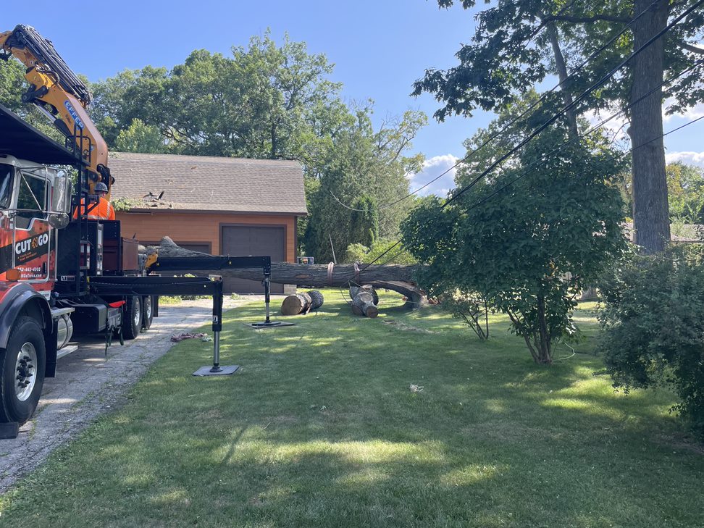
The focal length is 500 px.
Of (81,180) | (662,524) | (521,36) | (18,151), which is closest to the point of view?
(662,524)

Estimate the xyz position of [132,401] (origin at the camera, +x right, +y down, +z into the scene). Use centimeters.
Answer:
(-265, 167, 601)

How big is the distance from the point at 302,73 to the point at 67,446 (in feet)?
129

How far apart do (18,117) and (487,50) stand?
37.9 ft

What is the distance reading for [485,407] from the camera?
579cm

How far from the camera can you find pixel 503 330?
11.6 m

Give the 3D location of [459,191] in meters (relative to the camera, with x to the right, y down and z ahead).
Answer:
(1.77, -1.19, 8.17)

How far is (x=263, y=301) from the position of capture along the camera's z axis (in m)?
18.7

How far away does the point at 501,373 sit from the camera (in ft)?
24.5

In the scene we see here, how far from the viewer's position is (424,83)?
1401 cm

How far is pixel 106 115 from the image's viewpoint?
4103 cm

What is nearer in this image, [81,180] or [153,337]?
[81,180]

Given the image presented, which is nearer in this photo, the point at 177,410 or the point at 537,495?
the point at 537,495

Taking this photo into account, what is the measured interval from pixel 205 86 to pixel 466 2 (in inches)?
1125

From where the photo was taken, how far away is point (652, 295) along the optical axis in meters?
4.37

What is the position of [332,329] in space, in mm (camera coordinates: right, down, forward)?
(-472, 1546, 11766)

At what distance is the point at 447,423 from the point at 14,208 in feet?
17.2

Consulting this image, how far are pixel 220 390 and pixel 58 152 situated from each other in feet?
12.4

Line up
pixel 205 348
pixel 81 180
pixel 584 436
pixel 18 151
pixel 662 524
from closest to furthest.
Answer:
pixel 662 524 < pixel 584 436 < pixel 18 151 < pixel 81 180 < pixel 205 348

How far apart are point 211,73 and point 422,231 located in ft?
115

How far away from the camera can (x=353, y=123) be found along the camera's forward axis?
41.3 m

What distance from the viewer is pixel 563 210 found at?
6.51 meters

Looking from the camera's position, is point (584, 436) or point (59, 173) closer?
point (584, 436)
